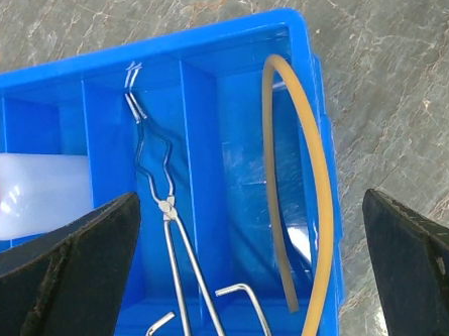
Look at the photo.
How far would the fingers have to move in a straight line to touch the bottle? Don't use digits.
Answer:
eighteen centimetres
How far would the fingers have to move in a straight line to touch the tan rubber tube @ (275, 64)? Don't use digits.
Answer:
eleven centimetres
